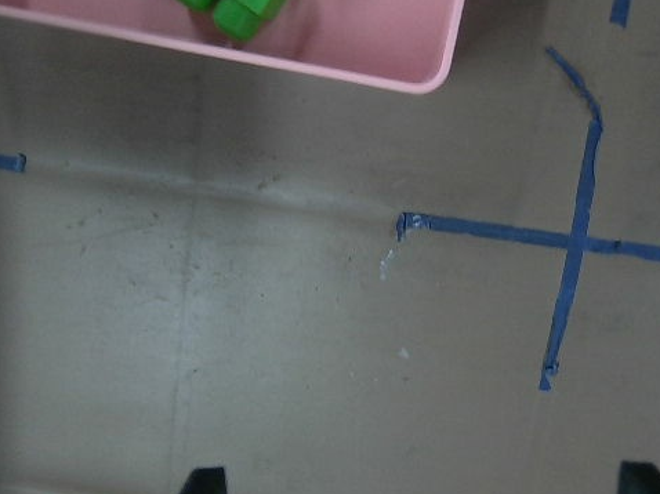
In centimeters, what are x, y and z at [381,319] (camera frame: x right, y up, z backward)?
(3.5, -4.9, -43.1)

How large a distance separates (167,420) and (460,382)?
211 mm

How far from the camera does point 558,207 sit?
1.310 feet

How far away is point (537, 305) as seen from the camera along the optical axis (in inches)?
16.22

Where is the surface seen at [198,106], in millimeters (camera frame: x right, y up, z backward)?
(-86, 92, -427)

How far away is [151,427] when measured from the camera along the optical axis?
474mm

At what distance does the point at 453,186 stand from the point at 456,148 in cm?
2.5

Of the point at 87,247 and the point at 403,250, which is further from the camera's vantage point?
the point at 87,247

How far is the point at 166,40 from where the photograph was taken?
320mm

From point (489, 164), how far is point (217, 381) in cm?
24.0

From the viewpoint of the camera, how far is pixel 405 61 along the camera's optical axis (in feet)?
1.30

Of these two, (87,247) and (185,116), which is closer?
(185,116)

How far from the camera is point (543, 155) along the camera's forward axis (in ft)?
1.30

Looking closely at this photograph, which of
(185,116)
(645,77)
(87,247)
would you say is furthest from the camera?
(87,247)

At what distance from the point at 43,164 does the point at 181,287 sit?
12.6 centimetres

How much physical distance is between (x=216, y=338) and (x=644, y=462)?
0.996ft

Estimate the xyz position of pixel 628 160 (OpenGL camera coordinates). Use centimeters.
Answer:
(18.5, 5.4, -38.7)

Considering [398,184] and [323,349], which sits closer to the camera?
[398,184]

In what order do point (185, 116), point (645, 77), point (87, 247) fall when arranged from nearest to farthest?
point (645, 77)
point (185, 116)
point (87, 247)

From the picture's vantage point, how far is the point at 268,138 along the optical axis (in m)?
0.42

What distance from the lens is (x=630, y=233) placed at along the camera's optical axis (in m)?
0.39

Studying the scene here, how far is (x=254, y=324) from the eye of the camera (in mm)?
447

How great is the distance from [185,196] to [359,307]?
0.455ft
